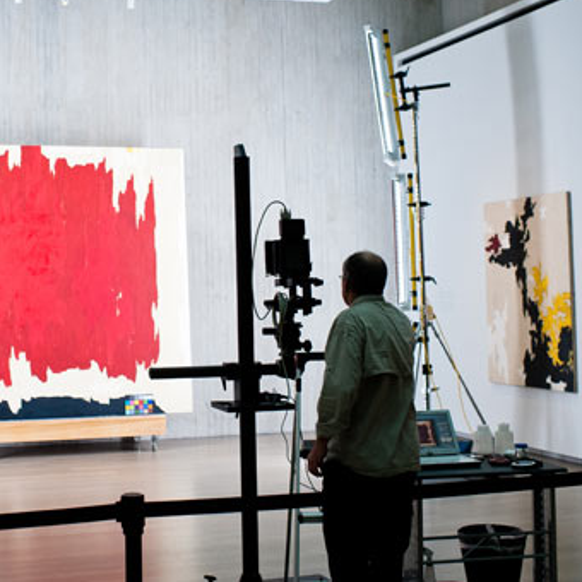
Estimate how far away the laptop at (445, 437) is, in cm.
421.9
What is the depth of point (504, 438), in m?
4.359
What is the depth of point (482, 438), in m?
4.406
